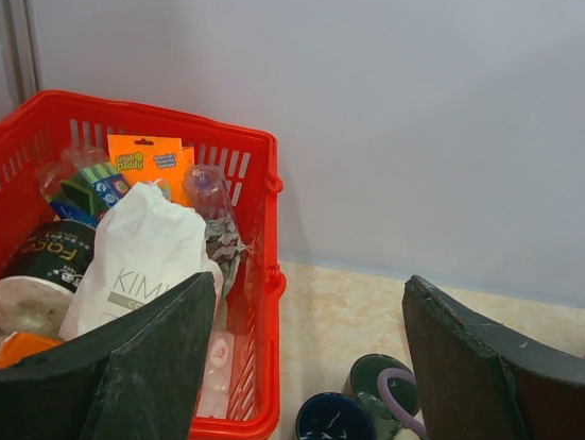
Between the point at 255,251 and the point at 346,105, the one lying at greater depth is the point at 346,105.
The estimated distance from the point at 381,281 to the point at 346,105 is 34cm.
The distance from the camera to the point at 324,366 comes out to 59cm.
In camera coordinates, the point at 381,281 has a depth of 77cm.
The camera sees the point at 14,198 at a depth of 49cm.
